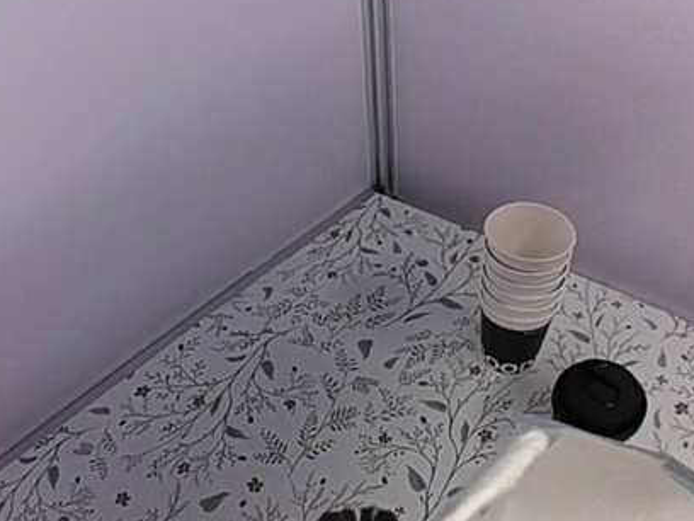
> I'd like the distance from the camera to point x=691, y=230. Measure in inches.
26.5in
> Find the depth of point x=157, y=4. Measure in inches.
21.8in
> Between point x=352, y=223 and point x=274, y=377, what's closest to the camera?
point x=274, y=377
> I want to know how far point x=227, y=361 is from the camera. Measure in inches.
27.0in
> If I'm looking through this camera, how far away is point x=383, y=184 (inches)?
38.7in
